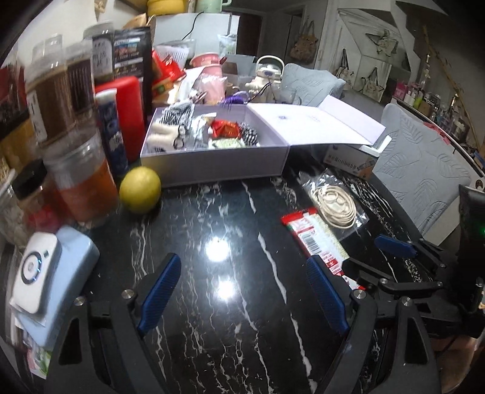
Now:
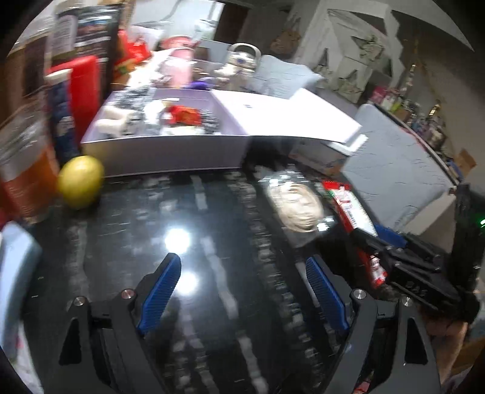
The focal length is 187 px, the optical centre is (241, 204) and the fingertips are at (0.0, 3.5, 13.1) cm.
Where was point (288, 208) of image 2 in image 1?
[327, 208]
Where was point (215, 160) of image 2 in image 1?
[259, 168]
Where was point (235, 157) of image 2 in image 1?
[276, 165]
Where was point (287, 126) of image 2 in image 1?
[320, 134]
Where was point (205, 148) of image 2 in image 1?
[249, 159]
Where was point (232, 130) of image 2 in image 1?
[272, 141]
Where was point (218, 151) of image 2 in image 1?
[260, 161]
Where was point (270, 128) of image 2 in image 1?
[306, 137]
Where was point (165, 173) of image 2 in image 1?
[215, 182]
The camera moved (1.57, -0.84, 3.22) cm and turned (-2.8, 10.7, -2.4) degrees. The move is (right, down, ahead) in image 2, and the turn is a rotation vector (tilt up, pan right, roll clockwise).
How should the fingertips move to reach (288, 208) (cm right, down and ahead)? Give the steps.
Same point in image 1: (327, 208)
Lens distortion: small
Without the rotation = (327, 208) rotated by (2.8, -10.7, 2.4) degrees = (288, 202)
Disparity in y = 202 - 208 = -6 px, too small to triangulate
Depth ≈ 24.0 cm
Right of the camera ≈ 6.2 cm
Down from the camera ≈ 0.5 cm
From the fingertips = (right, down, depth) - fingertips = (6.2, 0.5, 24.0) - (0.0, 3.5, 13.1) = (6.2, -3.0, 10.9) cm
Would closing now pinch that exact spot? no
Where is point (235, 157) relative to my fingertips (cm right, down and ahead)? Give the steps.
Same point in image 1: (276, 165)
Lens distortion: small
Without the rotation = (276, 165) rotated by (2.8, -10.7, 2.4) degrees = (243, 157)
Disparity in x = 243 - 235 = 8 px, too small to triangulate
Depth ≈ 27.0 cm
Right of the camera ≈ -0.8 cm
Down from the camera ≈ -7.0 cm
From the fingertips = (right, down, depth) - fingertips = (-0.8, -7.0, 27.0) - (0.0, 3.5, 13.1) = (-0.8, -10.5, 13.9) cm
Would closing now pinch that exact spot? no
